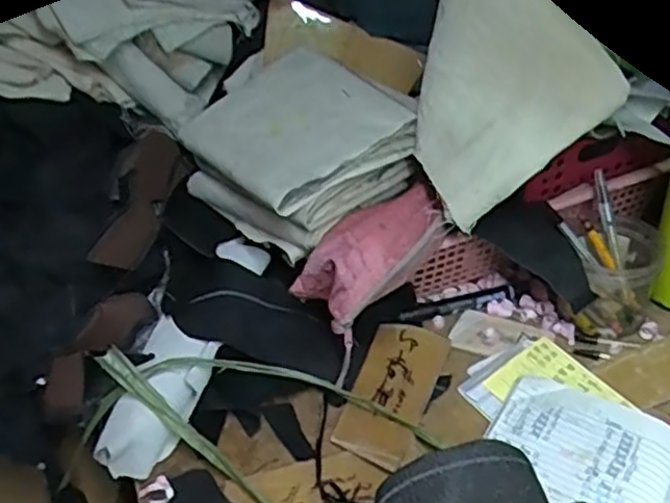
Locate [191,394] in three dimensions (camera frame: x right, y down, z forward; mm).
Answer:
(-128, 128, 623)

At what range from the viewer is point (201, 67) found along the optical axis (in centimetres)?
78.3

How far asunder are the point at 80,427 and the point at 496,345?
1.283ft

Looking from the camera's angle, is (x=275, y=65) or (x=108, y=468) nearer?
(x=108, y=468)

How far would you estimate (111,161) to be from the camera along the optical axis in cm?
70.8

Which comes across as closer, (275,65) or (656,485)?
(656,485)

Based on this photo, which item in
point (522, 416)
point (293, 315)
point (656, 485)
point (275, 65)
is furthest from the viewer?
point (275, 65)

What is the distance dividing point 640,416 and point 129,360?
434 mm

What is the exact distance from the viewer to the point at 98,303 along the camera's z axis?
2.178ft

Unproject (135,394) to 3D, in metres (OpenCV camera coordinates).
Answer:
(-0.170, 0.122, 0.592)

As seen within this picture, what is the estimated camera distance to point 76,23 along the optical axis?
666mm

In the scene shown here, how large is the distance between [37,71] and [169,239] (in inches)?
8.28

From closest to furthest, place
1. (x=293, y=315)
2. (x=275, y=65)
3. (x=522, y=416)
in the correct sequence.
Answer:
(x=522, y=416) < (x=293, y=315) < (x=275, y=65)

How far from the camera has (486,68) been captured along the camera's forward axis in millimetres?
610

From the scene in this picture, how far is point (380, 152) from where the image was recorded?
2.144 feet

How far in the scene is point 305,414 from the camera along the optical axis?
62.5 centimetres

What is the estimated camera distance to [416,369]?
0.65 metres

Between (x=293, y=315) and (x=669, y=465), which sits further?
(x=293, y=315)

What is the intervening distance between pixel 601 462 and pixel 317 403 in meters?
0.24

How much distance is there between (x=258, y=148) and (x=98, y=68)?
223 millimetres

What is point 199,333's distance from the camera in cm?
65.5

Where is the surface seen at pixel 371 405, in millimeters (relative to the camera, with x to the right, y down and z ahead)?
(33, 136, 613)

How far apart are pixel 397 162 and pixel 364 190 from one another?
44 millimetres
